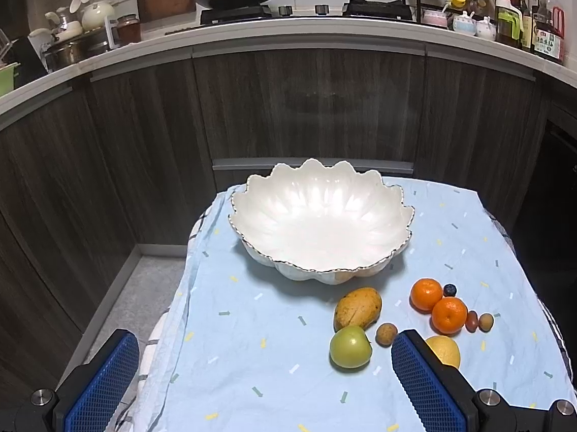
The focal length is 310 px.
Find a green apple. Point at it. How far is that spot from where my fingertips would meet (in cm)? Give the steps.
Where the fingertips would meet: at (264, 325), depth ~ 13.1 cm
Green apple: at (351, 351), depth ~ 31.0 cm
Ahead = object depth - fingertip depth = 31.0 - 13.1 = 17.9 cm
Right of the fingertips ~ 9.2 cm
Down from the fingertips ~ 7.9 cm
Straight-line distance = sqrt(ahead**2 + right**2 + down**2) = sqrt(17.9**2 + 9.2**2 + 7.9**2) = 21.6 cm
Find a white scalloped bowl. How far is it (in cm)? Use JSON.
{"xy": [332, 225], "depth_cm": 52.5}
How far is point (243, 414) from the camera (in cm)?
29.8
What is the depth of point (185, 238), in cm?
112.5
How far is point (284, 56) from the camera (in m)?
0.660
